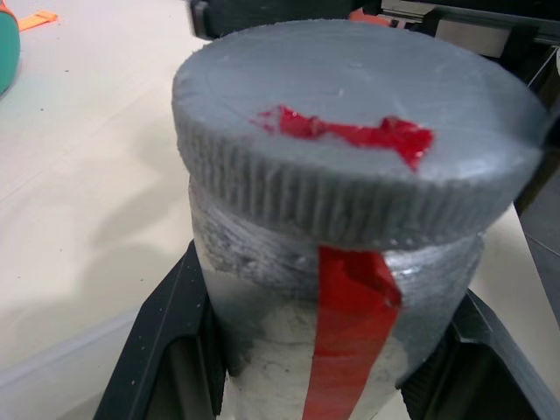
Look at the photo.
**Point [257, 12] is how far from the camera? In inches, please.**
2.9 in

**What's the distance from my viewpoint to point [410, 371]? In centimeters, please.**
6.3 cm

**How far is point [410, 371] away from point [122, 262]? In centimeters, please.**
19.2 cm

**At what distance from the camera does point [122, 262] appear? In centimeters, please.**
21.2 cm

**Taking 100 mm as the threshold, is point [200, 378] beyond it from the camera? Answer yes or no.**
no

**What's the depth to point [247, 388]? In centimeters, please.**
7.0 cm

